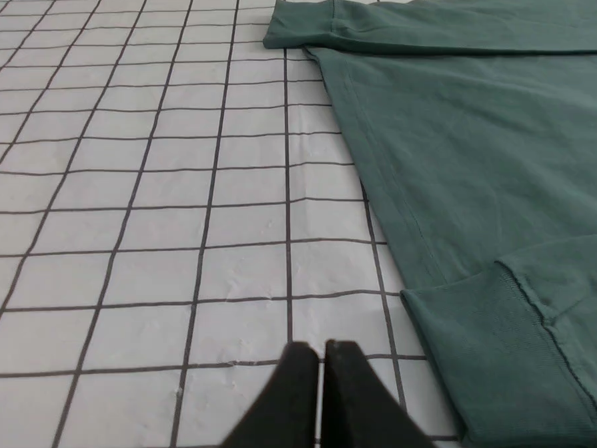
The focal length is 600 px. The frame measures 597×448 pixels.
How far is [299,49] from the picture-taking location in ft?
1.742

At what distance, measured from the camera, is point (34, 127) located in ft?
1.418

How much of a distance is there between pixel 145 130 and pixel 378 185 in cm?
17.2

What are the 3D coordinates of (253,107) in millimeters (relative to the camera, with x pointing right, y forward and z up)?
(-33, 451, 87)

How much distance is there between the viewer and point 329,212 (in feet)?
1.146

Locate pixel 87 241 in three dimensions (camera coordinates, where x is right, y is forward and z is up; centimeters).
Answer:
(-11.6, 33.6, -1.0)

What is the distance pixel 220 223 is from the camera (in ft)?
1.133

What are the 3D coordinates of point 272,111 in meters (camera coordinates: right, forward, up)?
(-0.019, 0.445, 0.083)

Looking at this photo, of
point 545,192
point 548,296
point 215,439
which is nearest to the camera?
point 215,439

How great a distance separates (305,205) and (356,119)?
0.350 ft

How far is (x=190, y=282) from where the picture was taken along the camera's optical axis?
0.309 metres

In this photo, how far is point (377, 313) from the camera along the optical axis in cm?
28.9

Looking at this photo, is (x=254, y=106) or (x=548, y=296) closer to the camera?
(x=548, y=296)

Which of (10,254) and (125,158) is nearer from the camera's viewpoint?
(10,254)

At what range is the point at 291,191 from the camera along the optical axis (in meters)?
0.366

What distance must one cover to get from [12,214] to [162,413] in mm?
174

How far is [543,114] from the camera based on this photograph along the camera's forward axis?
0.424m

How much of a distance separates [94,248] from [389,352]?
0.559ft

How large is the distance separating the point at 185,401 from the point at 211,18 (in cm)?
43.2

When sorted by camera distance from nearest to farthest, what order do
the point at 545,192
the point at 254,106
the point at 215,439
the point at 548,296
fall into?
1. the point at 215,439
2. the point at 548,296
3. the point at 545,192
4. the point at 254,106

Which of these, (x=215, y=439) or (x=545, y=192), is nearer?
(x=215, y=439)

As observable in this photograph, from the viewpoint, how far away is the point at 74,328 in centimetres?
28.8

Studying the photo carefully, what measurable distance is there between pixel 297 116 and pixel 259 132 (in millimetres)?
35
